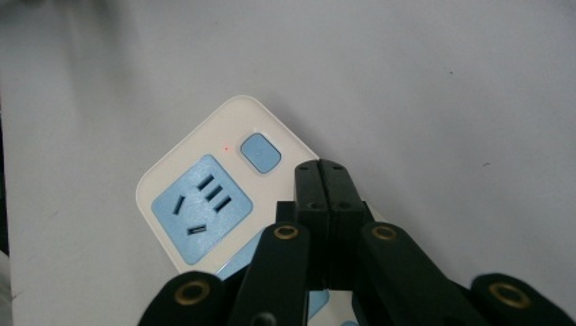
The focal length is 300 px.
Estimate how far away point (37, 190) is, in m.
0.180
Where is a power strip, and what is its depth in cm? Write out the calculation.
Pixel: (211, 190)
Edges: (164, 249), (285, 128)
Apparent span = sqrt((285 - 164)^2 + (249 - 128)^2) = 171 px
Physical span ≈ 6.9 cm
Depth = focal length * physical span / apparent span = 300 * 6.9 / 171 = 12.1 cm
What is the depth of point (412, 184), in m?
0.133
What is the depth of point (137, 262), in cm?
15.0
